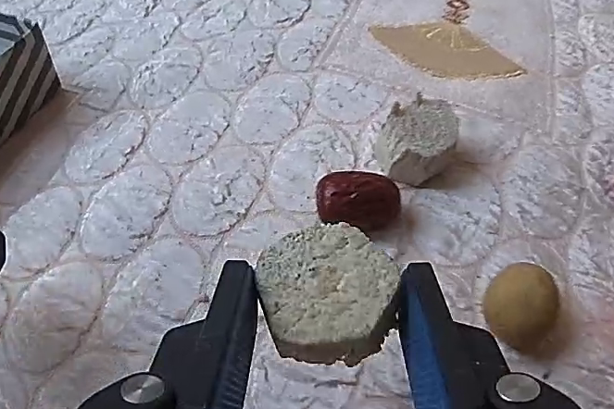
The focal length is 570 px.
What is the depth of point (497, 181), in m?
0.204
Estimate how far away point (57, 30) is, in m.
0.289
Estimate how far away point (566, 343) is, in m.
0.156
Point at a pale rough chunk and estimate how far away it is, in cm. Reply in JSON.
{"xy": [330, 287], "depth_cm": 11.4}
